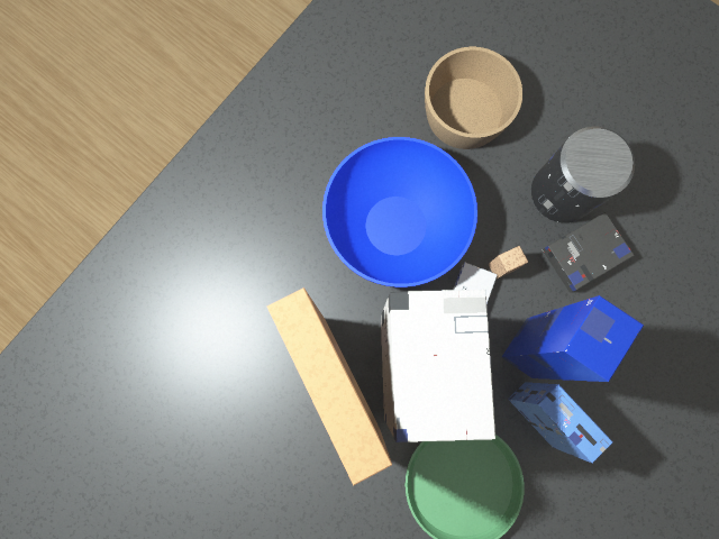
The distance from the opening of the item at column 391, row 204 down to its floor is 3 inches.
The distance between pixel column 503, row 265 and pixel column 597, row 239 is 5 inches.
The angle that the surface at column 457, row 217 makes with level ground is 57°.
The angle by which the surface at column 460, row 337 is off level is 0°.
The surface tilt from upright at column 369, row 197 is 49°.
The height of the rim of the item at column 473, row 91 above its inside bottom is 2 inches.
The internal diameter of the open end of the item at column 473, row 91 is 4 inches.
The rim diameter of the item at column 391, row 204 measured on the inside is 6 inches.
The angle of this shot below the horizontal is 80°.
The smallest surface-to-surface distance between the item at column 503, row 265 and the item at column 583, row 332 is 2 inches.
